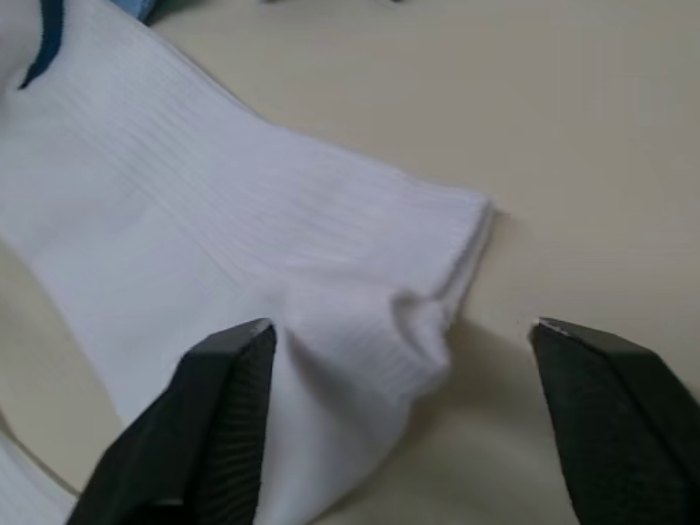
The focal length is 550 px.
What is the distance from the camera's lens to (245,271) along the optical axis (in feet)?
0.463

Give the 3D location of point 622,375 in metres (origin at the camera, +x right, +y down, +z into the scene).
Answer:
(0.036, 0.015, 0.070)

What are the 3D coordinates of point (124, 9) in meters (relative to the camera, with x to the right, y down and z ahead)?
(-0.090, -0.101, 0.219)

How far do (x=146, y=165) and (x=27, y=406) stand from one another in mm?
80

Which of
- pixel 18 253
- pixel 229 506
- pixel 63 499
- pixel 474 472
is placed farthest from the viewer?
pixel 18 253

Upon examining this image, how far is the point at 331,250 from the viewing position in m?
0.132

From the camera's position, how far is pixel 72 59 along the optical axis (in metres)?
0.215

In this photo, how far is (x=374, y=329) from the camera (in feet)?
0.347

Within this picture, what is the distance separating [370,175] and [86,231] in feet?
0.315

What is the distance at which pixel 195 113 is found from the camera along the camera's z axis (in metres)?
0.178

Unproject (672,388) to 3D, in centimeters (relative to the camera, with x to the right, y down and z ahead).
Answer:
(4.1, 1.6, 6.7)

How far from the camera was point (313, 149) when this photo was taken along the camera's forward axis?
0.491ft

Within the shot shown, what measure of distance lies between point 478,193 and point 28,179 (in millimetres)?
161

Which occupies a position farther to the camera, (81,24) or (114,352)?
(81,24)

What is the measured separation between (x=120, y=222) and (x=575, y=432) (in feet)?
0.469

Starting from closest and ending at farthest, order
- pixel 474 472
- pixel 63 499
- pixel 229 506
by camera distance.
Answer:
pixel 229 506
pixel 474 472
pixel 63 499

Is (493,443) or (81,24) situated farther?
(81,24)

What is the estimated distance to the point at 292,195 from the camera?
5.73 inches

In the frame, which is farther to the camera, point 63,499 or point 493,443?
point 63,499

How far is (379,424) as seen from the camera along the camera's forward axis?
0.104 meters

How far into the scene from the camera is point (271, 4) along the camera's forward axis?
19.1 cm

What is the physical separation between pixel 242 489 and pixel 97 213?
128 mm

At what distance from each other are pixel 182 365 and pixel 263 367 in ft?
0.057
